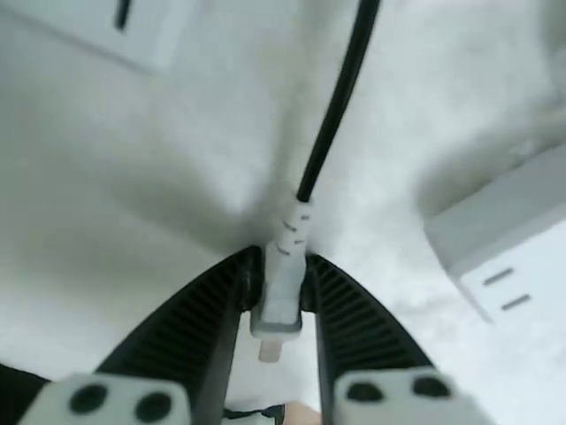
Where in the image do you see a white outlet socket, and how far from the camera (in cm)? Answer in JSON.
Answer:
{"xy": [500, 265], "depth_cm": 9.3}

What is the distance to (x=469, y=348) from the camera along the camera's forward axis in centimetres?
14.5

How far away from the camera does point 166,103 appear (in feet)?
0.316

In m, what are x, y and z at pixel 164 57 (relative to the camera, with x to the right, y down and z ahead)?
(-0.025, -0.033, 0.090)

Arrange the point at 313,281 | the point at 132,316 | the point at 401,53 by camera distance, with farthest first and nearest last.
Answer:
the point at 132,316 → the point at 313,281 → the point at 401,53

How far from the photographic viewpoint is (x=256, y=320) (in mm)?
117

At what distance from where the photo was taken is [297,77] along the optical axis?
0.091 meters

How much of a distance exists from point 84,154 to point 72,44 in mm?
28

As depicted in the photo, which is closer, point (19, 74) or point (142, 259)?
point (19, 74)

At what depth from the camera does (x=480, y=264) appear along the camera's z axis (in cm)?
9.3

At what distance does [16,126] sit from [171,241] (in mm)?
50

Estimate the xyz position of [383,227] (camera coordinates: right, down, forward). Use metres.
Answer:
(0.030, 0.006, 0.115)

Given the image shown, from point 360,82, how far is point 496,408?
15.4 centimetres

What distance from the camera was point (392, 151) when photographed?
101mm

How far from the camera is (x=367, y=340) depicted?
0.090 metres

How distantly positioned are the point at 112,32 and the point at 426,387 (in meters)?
0.096

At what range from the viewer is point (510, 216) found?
0.096m

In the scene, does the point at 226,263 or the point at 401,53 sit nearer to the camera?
the point at 401,53
